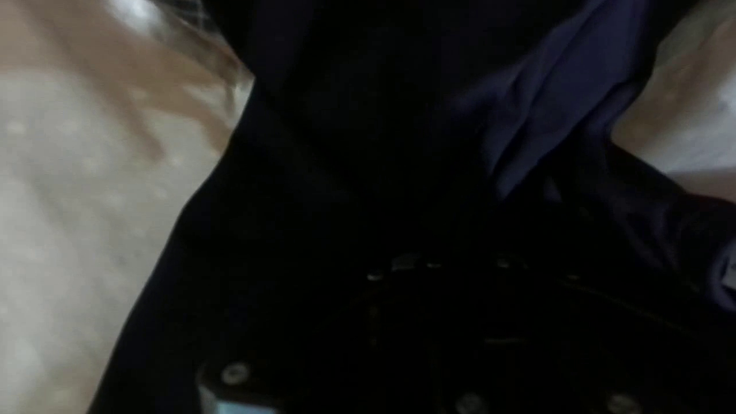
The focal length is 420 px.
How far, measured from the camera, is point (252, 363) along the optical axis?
0.09 meters

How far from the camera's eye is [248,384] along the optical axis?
0.270 ft

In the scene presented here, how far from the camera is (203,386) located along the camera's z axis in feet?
0.27

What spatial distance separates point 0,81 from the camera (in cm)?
20.4

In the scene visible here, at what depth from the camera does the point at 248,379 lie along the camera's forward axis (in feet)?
0.27

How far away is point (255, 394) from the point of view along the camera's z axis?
8.2 centimetres

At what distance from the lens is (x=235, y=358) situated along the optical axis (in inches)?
3.48

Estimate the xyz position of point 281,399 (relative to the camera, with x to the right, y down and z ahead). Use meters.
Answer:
(-0.017, 0.038, 0.085)

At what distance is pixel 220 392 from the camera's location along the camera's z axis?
0.261 feet

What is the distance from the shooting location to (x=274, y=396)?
0.08 m
